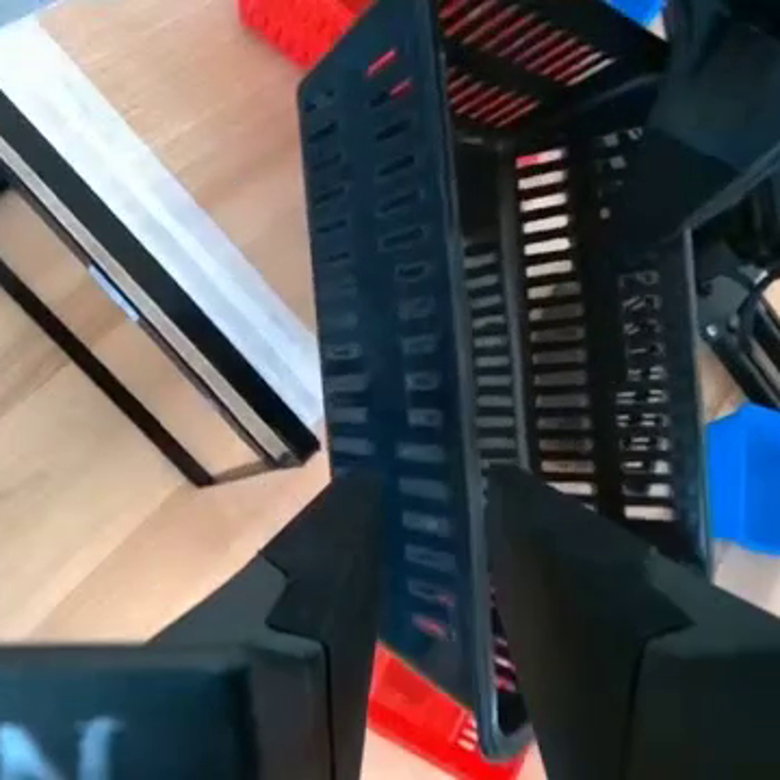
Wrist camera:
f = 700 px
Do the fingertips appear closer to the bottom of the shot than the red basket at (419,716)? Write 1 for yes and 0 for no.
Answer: 0
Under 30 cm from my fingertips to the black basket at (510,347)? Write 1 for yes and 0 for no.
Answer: 1
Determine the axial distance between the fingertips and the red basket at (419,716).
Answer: ~21.7 cm
